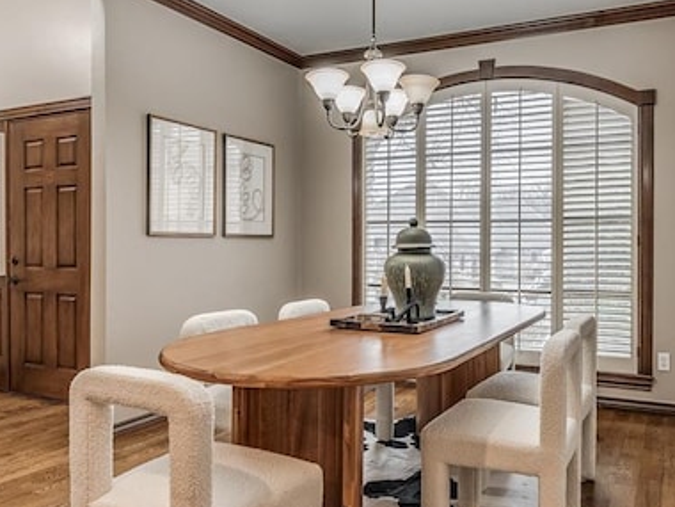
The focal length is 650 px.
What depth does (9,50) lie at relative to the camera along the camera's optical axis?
15.6 ft

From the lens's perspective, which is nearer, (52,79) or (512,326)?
(512,326)

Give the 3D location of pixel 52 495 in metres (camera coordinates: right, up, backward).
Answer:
(-1.21, -1.03, -2.87)

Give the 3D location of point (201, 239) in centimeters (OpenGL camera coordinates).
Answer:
(-89, 9, -434)

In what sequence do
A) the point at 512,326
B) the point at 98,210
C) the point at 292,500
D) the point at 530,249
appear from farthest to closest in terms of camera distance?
1. the point at 530,249
2. the point at 98,210
3. the point at 512,326
4. the point at 292,500

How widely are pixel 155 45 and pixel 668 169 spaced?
3256 mm

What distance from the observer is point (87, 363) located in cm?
426

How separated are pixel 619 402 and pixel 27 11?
15.7ft

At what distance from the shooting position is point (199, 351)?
204cm

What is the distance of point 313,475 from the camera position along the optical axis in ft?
5.85

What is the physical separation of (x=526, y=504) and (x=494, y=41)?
3180 mm

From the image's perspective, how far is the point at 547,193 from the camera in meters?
4.39

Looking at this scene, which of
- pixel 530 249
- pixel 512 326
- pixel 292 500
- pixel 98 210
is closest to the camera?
pixel 292 500

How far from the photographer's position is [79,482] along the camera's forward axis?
1.63 metres

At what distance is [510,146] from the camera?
14.8ft

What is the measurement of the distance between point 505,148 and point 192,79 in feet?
7.11

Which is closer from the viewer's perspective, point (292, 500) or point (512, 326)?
point (292, 500)

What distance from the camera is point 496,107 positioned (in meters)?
4.57

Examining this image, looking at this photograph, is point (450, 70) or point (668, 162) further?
point (450, 70)

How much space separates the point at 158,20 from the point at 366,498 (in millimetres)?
2971

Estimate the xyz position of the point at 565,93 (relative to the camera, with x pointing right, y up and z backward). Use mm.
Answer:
(1552, 1086, -4338)

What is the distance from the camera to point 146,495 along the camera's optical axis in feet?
5.25

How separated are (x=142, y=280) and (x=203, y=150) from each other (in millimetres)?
979
